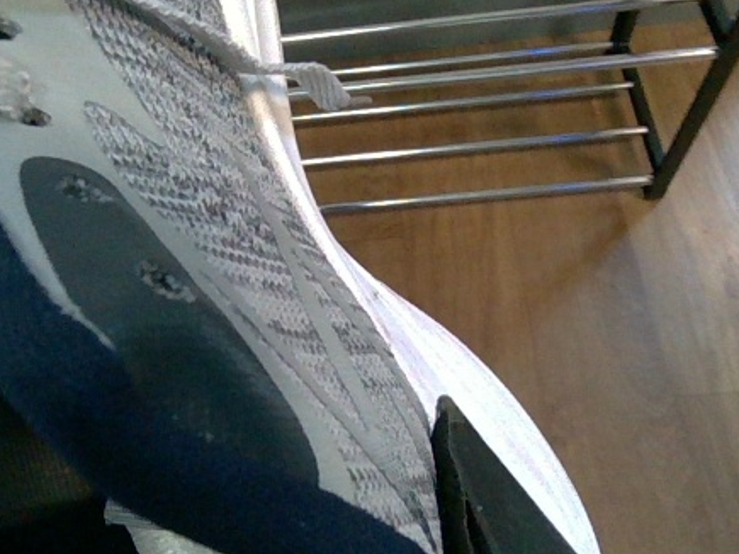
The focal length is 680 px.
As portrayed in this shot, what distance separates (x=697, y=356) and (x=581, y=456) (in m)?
0.132

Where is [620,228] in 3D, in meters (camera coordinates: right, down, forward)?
(0.229, -0.044, 0.624)

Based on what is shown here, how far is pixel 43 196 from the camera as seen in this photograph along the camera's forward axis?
0.066 m

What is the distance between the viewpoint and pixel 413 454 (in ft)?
0.267

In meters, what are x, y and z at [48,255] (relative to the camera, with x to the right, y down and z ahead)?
(-0.030, -0.002, 0.063)

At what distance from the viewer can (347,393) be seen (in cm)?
8.1

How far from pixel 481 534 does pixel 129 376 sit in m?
0.039

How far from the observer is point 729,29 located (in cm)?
50.5

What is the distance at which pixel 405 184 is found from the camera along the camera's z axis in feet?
2.175

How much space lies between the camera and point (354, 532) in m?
0.062

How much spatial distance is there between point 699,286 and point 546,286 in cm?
12.9

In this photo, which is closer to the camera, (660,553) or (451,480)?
(451,480)

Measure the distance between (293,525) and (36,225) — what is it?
1.47 inches

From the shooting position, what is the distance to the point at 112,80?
83 millimetres

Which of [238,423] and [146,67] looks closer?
[238,423]

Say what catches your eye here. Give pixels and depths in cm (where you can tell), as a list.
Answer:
- rack (486,73)
- grey sneaker (182,199): 8.0 cm

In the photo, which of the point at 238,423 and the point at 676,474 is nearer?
the point at 238,423

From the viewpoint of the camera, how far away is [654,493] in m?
0.517
